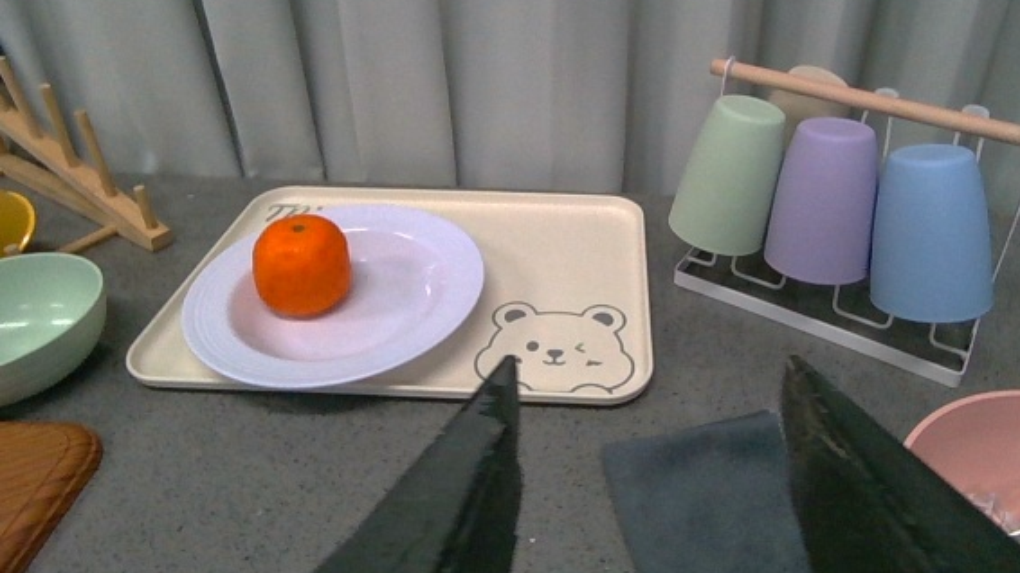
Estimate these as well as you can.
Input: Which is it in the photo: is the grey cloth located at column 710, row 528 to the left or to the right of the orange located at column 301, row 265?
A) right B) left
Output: A
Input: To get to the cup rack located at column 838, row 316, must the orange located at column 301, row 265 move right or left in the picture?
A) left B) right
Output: B
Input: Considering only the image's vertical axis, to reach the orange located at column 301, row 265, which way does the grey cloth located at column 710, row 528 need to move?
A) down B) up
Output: B
